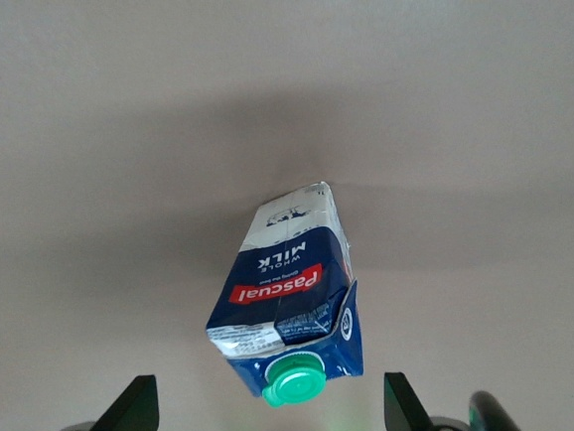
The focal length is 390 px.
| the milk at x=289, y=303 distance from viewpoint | 210 mm |
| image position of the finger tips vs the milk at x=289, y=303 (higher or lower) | lower |
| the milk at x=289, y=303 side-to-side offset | 7 mm right |
